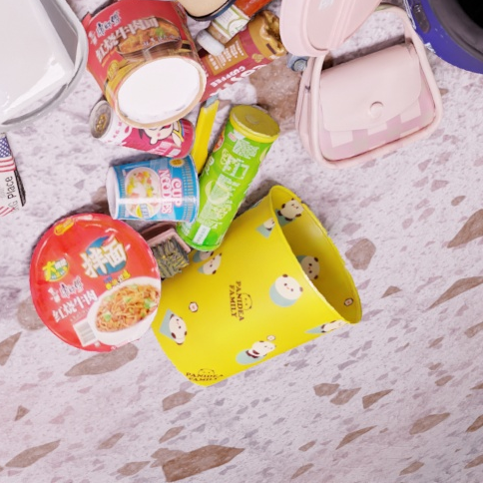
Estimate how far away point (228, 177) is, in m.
1.225
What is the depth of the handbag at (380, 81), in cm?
121.6
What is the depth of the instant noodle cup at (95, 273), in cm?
128.0
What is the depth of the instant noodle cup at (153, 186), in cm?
122.6
